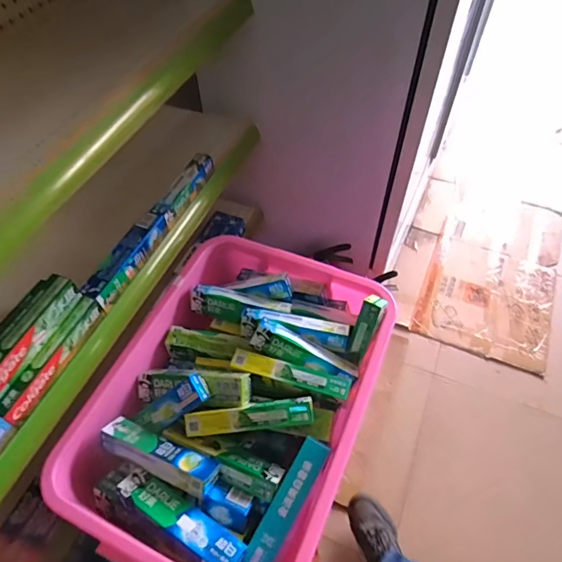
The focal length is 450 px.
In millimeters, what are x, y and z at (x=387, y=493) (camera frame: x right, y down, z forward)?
(318, 637, 1344)

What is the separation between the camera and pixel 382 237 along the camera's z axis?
125.7 cm

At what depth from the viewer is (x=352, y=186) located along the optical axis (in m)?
1.356

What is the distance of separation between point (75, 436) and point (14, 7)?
74.2cm

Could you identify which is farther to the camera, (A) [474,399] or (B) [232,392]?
(A) [474,399]

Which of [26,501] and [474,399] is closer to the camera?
[26,501]

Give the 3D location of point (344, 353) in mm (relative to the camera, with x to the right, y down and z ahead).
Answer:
(109, 124, 770)

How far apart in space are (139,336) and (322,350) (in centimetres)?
32.4

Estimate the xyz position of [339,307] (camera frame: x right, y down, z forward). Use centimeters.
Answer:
(11.3, 5.1, 87.0)

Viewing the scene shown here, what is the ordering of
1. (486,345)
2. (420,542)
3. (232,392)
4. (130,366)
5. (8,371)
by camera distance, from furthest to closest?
(486,345), (420,542), (130,366), (232,392), (8,371)

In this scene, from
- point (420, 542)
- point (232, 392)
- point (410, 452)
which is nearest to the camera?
point (232, 392)

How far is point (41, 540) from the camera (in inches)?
30.66

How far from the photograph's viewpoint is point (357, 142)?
4.187 ft

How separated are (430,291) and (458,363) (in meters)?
0.308

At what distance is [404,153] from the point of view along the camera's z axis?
3.388 feet

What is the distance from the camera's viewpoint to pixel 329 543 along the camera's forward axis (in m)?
1.232

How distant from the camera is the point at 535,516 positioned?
1349mm

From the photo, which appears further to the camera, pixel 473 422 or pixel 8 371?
pixel 473 422

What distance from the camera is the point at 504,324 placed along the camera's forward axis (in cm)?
164.1

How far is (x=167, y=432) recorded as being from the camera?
2.317 ft

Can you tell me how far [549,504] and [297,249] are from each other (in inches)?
43.33

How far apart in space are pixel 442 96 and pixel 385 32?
408 mm

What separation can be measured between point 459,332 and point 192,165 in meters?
1.181
